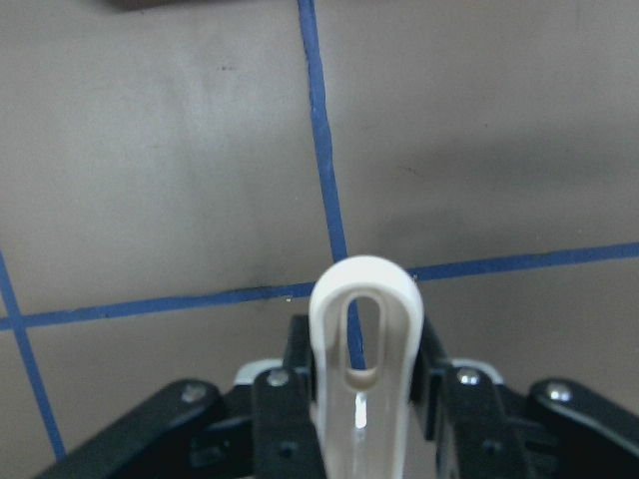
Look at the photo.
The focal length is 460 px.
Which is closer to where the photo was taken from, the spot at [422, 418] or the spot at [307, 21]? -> The spot at [422, 418].
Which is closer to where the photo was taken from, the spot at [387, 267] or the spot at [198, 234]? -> The spot at [387, 267].
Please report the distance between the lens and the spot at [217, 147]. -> 11.1 in.
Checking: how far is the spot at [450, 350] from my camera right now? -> 12.0 in.
